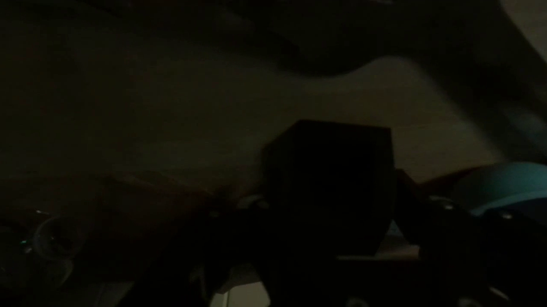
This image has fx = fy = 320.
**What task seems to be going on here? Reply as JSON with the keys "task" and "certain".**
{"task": "possibly handling objects on a surface, but the exact task is unclear", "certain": false}

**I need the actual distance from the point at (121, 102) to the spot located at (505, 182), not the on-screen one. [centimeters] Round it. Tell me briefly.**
About 19 cm.

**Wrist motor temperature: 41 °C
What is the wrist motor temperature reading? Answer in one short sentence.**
The wrist motor temperature is 41 °C.

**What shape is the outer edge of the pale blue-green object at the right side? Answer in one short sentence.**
Its outer edge is curved.

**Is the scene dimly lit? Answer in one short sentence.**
Yes, the scene is very dark.

